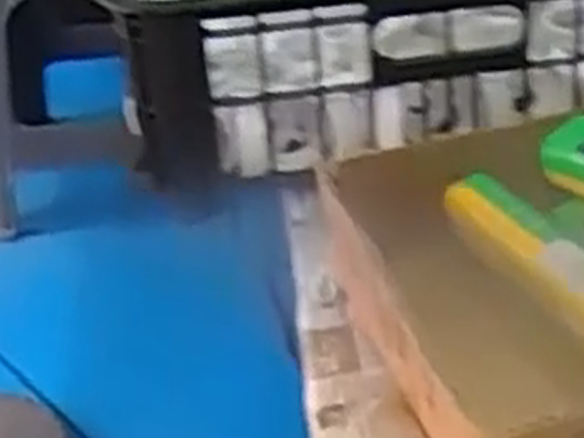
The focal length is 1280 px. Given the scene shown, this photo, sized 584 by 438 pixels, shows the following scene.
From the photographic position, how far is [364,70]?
765 mm

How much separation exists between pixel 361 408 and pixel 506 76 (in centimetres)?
28.0

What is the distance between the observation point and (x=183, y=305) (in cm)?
200.4

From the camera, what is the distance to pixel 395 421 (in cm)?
59.0

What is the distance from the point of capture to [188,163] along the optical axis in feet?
2.579

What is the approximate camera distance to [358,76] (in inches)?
30.35

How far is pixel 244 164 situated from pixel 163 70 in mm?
85

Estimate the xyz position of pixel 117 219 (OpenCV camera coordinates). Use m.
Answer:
(-0.275, -0.001, 2.070)

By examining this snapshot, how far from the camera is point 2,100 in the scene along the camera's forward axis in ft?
6.705

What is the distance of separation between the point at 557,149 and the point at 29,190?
5.083 ft

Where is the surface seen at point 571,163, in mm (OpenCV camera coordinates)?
(152, -30, 682)

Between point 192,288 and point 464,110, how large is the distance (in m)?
1.205

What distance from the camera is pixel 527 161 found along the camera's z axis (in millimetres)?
687

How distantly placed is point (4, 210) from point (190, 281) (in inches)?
14.36

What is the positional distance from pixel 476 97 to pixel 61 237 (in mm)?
1407

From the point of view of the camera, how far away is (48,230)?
6.974ft

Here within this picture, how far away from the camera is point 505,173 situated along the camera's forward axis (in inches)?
26.94

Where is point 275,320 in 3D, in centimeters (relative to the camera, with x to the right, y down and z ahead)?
(-2.3, 14.8, 188.6)
